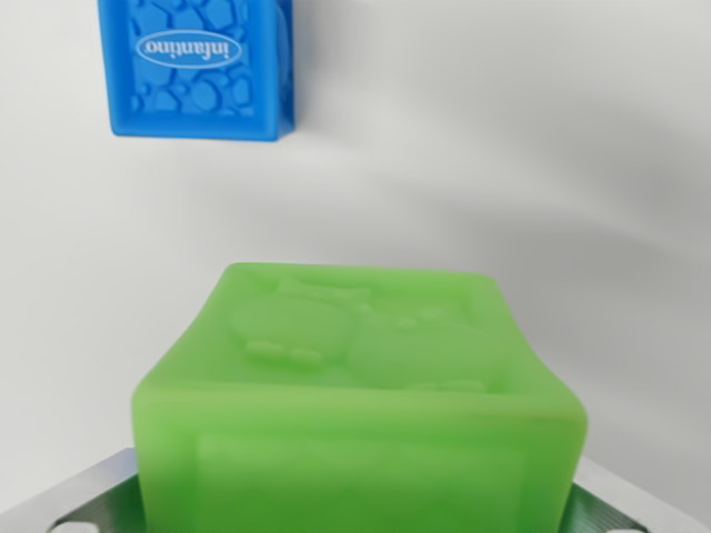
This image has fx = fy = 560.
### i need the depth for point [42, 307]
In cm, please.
Looks like 25.2 centimeters.

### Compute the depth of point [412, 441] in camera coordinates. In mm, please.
The depth is 73 millimeters.

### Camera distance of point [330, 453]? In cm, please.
Around 7.4 centimeters.

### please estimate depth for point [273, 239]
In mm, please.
Estimated at 242 millimeters.

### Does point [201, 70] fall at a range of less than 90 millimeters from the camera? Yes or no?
No.

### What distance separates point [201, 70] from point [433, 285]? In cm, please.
Close to 11.7 centimeters.

